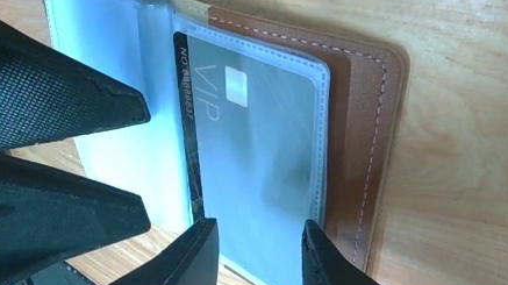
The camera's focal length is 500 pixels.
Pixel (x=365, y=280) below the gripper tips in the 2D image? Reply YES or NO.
YES

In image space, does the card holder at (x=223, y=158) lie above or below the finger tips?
above

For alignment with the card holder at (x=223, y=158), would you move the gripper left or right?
left

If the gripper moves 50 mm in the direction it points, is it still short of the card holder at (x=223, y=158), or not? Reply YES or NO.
NO

